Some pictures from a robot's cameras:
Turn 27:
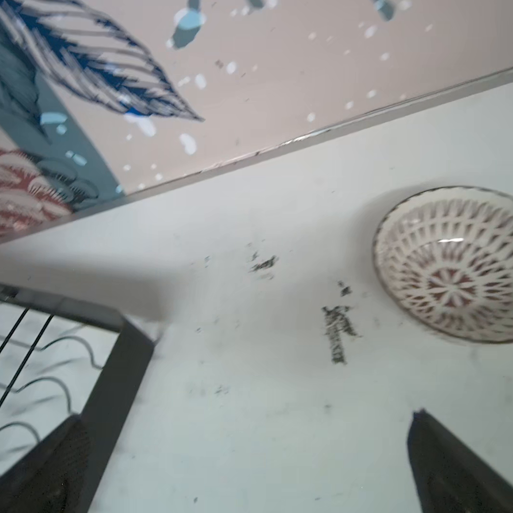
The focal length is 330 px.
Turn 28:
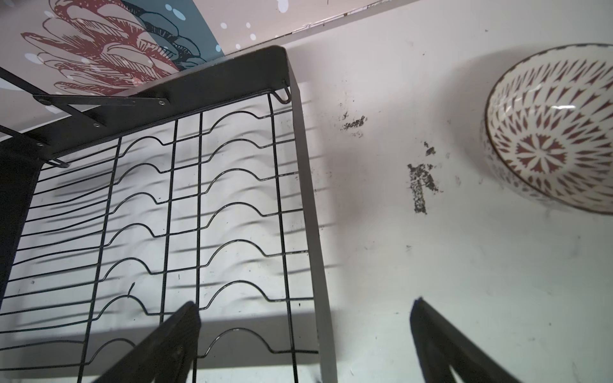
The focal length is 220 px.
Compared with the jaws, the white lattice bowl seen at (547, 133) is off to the right.
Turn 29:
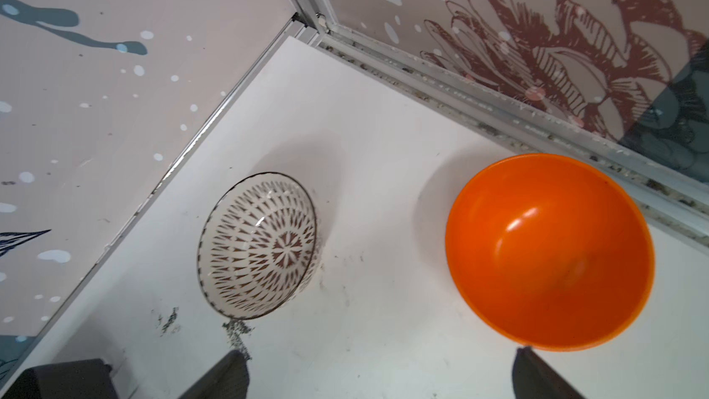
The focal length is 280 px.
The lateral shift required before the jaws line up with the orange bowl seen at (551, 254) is 12.6 centimetres right.
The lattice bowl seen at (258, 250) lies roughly 21.9 centimetres from the fingertips.
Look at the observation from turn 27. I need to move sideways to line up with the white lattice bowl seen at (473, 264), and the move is 17.8 centimetres right.
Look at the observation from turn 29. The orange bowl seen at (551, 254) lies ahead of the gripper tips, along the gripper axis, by 10.5 centimetres.
